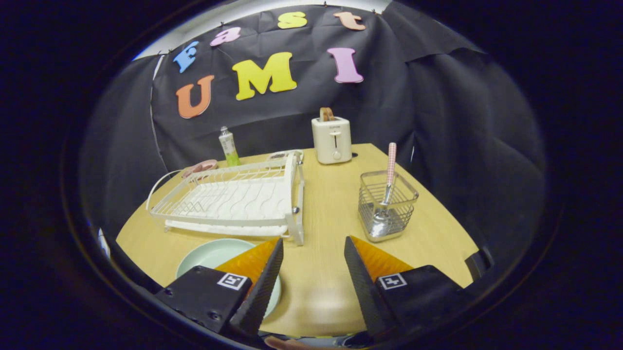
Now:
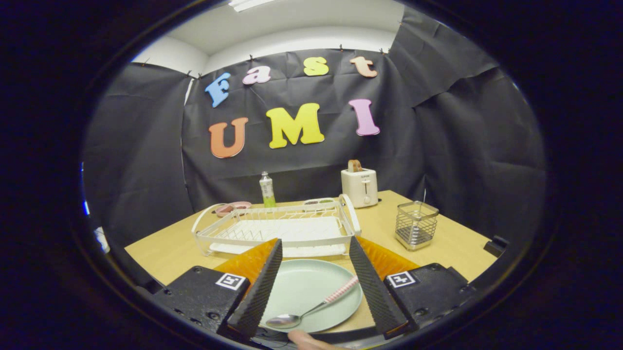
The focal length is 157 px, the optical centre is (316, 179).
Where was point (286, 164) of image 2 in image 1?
[254, 115]
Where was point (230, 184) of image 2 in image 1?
[199, 143]
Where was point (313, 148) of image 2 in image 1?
[284, 97]
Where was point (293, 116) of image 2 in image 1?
[261, 67]
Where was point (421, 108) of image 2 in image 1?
[415, 64]
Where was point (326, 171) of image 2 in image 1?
[298, 120]
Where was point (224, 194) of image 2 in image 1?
[195, 153]
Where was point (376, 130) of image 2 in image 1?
[359, 78]
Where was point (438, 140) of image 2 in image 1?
[433, 98]
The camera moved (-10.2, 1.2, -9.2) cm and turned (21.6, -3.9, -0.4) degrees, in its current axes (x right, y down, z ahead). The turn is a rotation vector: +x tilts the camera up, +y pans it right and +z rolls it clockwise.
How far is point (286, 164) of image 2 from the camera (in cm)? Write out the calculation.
In image 1: (254, 115)
Lens distortion: too large to triangulate
Estimated depth ≈ 96.5 cm
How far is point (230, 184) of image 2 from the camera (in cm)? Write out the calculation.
In image 1: (199, 143)
Lens distortion: too large to triangulate
Estimated depth ≈ 95.1 cm
